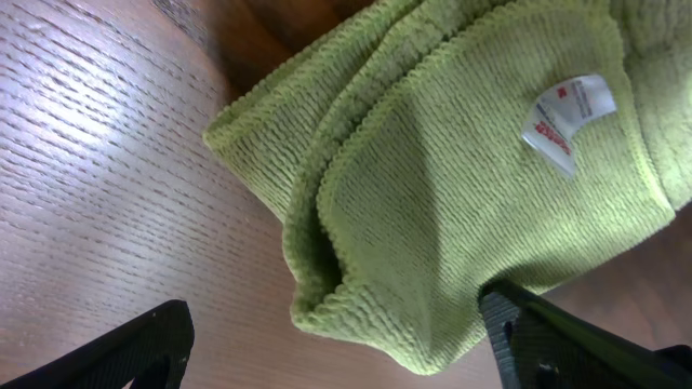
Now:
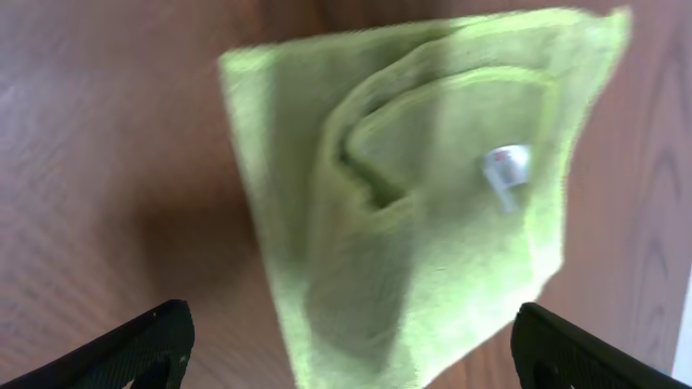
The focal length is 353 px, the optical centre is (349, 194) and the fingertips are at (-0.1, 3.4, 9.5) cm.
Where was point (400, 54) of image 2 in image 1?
[376, 43]
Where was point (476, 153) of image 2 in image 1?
[509, 117]
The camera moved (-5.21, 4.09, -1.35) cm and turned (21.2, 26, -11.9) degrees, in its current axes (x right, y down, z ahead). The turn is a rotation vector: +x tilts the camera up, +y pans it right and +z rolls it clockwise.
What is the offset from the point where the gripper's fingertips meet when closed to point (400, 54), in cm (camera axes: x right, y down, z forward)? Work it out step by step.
Same point in image 1: (376, 43)
Lens distortion: small
Without the rotation = (376, 43) rotated by (-21.2, -26, 11.9) degrees = (230, 171)
Disparity in x = 230 - 400 = -170 px
Pixels from centre = 230 - 349 = -119 px
Depth = (focal length × move right - pixels from centre × move ahead) / disparity = (353 × (-5.21) - (-119) × (-1.35)) / (-170) = (-1839.13 - 160.65) / (-170) = -1999.78 / (-170) = 11.8 cm
Right of the camera = (x - centre x) × depth / focal length = (400 - 349) × 11.8 / 353 = 1.7 cm
Down from the camera = (y - centre y) × depth / focal length = (54 - 194) × 11.8 / 353 = -4.7 cm
Offset = (right, down, depth) - fingertips = (1.7, -4.7, 11.8) - (-0.1, 3.4, 9.5) = (1.8, -8.1, 2.3) cm
Between the fingers? no
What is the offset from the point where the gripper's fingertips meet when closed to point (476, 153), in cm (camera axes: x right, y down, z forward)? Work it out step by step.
Same point in image 1: (509, 117)
Lens distortion: small
Without the rotation = (509, 117) rotated by (-21.2, -26, 11.9) degrees = (336, 267)
Disparity in x = 336 - 476 = -140 px
Pixels from centre = 336 - 349 = -13 px
Depth = (focal length × move right - pixels from centre × move ahead) / disparity = (353 × (-5.21) - (-13) × (-1.35)) / (-140) = (-1839.13 - 17.55) / (-140) = -1856.68 / (-140) = 13.3 cm
Right of the camera = (x - centre x) × depth / focal length = (476 - 349) × 13.3 / 353 = 4.8 cm
Down from the camera = (y - centre y) × depth / focal length = (153 - 194) × 13.3 / 353 = -1.5 cm
Offset = (right, down, depth) - fingertips = (4.8, -1.5, 13.3) - (-0.1, 3.4, 9.5) = (4.9, -4.9, 3.8) cm
Between the fingers? no
